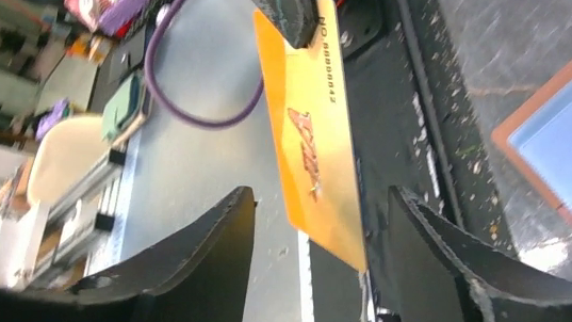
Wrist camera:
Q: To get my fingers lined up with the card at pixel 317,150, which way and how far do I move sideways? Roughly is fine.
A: Left: 1 mm
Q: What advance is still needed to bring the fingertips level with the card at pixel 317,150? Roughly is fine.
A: About 10 mm
